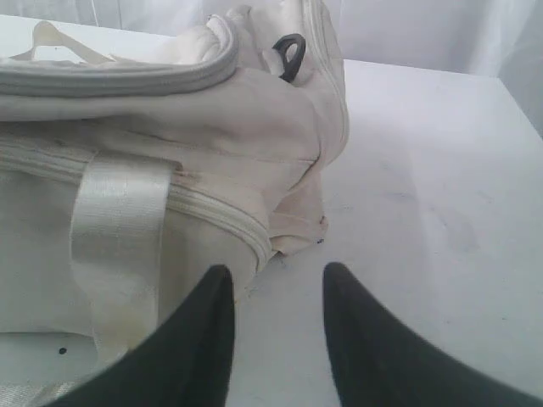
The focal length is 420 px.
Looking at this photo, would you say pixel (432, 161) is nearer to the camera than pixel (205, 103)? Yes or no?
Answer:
no
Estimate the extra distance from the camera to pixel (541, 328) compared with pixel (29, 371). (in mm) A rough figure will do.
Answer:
~46 millimetres
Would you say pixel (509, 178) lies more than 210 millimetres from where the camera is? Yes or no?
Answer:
yes
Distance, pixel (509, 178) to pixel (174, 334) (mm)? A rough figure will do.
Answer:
~451 millimetres
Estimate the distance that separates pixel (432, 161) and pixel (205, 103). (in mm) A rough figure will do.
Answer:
~355 millimetres
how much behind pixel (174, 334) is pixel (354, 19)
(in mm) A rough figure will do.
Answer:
~623 millimetres
